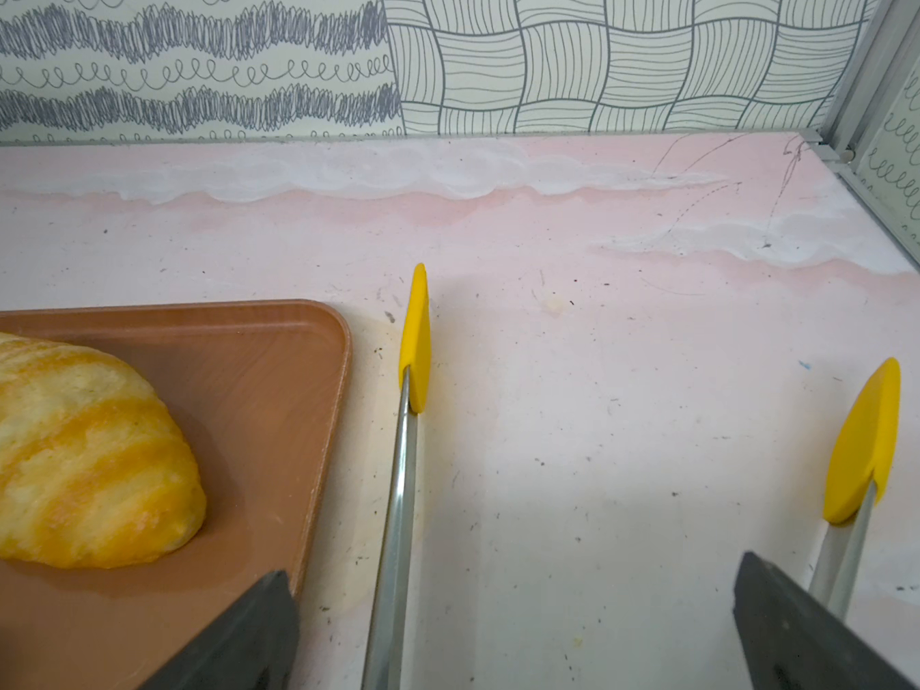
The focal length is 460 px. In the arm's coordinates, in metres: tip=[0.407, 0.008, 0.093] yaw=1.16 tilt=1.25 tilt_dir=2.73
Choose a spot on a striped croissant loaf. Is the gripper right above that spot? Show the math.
Striped croissant loaf: at (57, 476)
Spot straight below the gripper: (514, 675)
Gap right in the picture ≈ -0.151 m
Gap up in the picture ≈ 0.041 m
Picture right, in the arm's axes = (cos(yaw), sin(yaw)) = (cos(1.16), sin(1.16)) = (0.399, 0.917)
Picture up, in the arm's axes = (-sin(yaw), cos(yaw)) = (-0.917, 0.399)
Move = gap right × picture right + gap up × picture up = -0.151 × (0.399, 0.917) + 0.041 × (-0.917, 0.399) = (-0.098, -0.122) m
New position = tip + move = (0.407, 0.008) + (-0.098, -0.122) = (0.309, -0.114) m
Length of the move = √((-0.098)² + (-0.122)²) = 0.156 m
Lined up (within 0.02 m)? 0.156 ≥ 0.02, so no
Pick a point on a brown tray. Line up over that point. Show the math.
Brown tray: at (38, 641)
Spot straight below the gripper: (514, 675)
Gap right in the picture ≈ -0.159 m
Gap up in the picture ≈ 0.006 m
Picture right, in the arm's axes = (cos(yaw), sin(yaw)) = (cos(1.16), sin(1.16)) = (0.399, 0.917)
Picture up, in the arm's axes = (-sin(yaw), cos(yaw)) = (-0.917, 0.399)
Move = gap right × picture right + gap up × picture up = -0.159 × (0.399, 0.917) + 0.006 × (-0.917, 0.399) = (-0.069, -0.143) m
New position = tip + move = (0.407, 0.008) + (-0.069, -0.143) = (0.338, -0.135) m
Length of the move = √((-0.069)² + (-0.143)²) = 0.159 m
Lined up before moving (within 0.02 m)? 0.159 ≥ 0.02, so no
